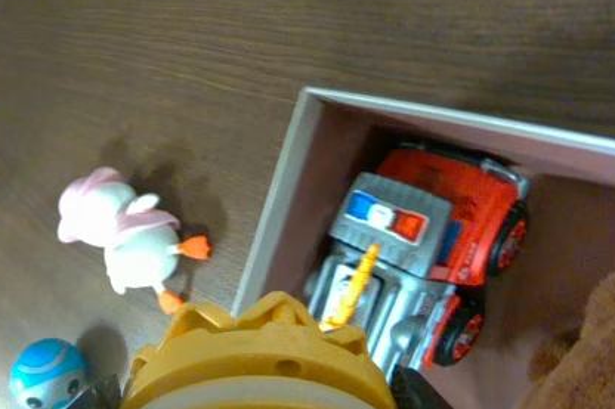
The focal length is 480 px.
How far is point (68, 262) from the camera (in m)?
0.447
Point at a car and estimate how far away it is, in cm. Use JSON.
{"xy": [438, 208], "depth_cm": 16.8}
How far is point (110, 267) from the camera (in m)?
0.333
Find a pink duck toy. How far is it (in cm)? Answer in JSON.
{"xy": [113, 219], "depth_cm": 34.7}
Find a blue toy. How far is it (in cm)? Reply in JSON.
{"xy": [46, 375], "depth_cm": 37.7}
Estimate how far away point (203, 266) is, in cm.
33.4
